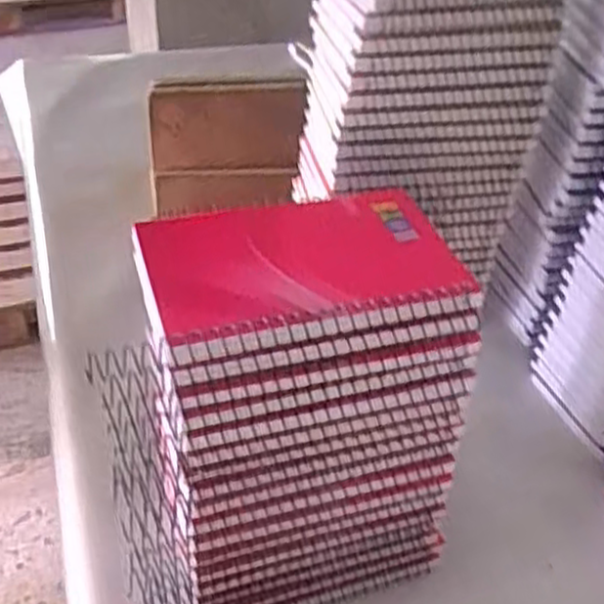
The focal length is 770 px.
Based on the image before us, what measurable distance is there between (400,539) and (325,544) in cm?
4.2

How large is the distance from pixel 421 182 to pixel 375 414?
19.4 centimetres

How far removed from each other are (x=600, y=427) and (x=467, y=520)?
121 mm

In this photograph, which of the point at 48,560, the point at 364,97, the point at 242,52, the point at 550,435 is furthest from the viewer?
the point at 48,560

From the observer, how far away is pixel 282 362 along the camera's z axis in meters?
0.302

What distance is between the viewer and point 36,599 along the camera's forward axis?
122.4cm

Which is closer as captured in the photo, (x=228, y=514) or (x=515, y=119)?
(x=228, y=514)

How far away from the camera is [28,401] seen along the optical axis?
58.50 inches

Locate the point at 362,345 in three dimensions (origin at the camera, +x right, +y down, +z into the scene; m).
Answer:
(0.024, 0.017, 0.310)

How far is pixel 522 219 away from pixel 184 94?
0.267 metres

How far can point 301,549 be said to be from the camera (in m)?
0.380

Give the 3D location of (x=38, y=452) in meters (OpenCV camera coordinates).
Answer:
(-0.481, 0.274, 1.419)

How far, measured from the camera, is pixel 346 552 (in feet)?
1.290

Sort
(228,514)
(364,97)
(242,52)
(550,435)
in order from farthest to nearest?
(242,52) > (550,435) > (364,97) > (228,514)

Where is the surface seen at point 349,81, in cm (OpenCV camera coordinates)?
(2.7, -12.4, 43.1)

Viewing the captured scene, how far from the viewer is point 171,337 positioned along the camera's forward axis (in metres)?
0.284

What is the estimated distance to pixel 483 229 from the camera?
1.694 feet

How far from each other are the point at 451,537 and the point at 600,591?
8.4 centimetres

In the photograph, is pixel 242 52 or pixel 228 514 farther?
pixel 242 52

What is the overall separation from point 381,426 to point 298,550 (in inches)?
3.30

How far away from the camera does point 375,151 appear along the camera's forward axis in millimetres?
460

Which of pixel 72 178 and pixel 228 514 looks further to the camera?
pixel 72 178

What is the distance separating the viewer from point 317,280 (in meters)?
0.316
